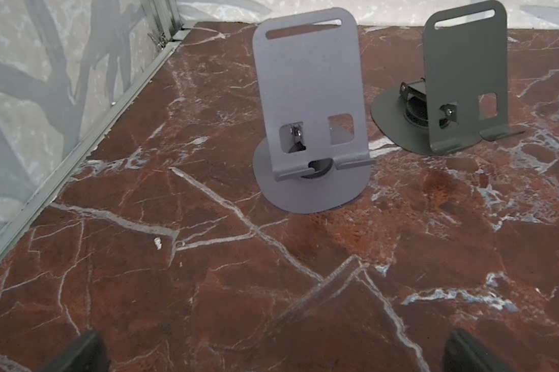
Given the gripper's current pointing direction, how far ahead of the fingertips is the grey stand at (312, 159)?
Answer:
approx. 11 cm
For the grey stand at (312, 159), what's the left/right correction for the gripper?
Answer:
right: 2 cm
